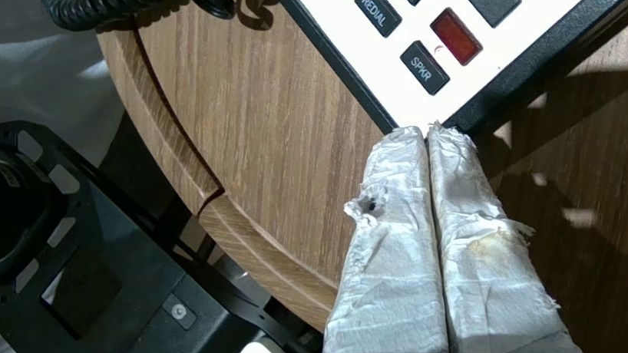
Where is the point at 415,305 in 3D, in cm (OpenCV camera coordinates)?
(1.6, 2.0, 7.5)

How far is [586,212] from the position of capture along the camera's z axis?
15.4 cm

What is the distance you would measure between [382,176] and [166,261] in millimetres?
349

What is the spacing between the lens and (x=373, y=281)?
0.265 ft

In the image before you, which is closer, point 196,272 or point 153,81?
point 153,81

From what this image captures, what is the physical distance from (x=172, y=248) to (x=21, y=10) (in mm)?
231

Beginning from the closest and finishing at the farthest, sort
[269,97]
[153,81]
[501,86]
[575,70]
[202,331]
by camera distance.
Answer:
[501,86], [575,70], [269,97], [153,81], [202,331]

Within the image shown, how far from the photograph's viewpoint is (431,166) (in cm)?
10.7

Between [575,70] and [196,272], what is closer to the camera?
[575,70]

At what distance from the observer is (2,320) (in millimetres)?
457

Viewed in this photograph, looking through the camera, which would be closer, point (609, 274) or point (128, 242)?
point (609, 274)

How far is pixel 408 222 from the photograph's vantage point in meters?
0.090

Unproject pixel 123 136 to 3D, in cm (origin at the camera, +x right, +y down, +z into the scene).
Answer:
(-23.8, -5.2, 66.4)

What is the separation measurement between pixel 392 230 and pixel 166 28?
0.597ft

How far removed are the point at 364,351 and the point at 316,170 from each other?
0.137m

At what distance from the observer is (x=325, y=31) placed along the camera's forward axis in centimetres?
15.9

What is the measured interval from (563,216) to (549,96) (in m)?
0.041

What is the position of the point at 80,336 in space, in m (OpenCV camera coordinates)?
(-0.190, 0.132, 0.435)

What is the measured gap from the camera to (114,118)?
0.631 metres

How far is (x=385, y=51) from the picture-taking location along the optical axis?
14.7 cm

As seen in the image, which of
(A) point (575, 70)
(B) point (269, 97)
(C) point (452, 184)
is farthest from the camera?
(B) point (269, 97)

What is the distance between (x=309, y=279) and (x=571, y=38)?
0.140m

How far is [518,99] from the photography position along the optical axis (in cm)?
12.8
